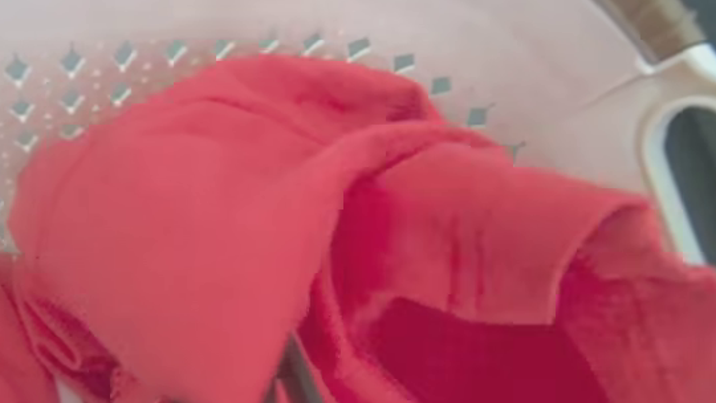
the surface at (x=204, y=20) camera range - 0.139 m.
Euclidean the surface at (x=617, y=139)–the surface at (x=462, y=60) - 0.038 m.
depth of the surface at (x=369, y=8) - 0.147 m.
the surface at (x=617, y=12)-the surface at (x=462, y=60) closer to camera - The surface at (x=617, y=12).
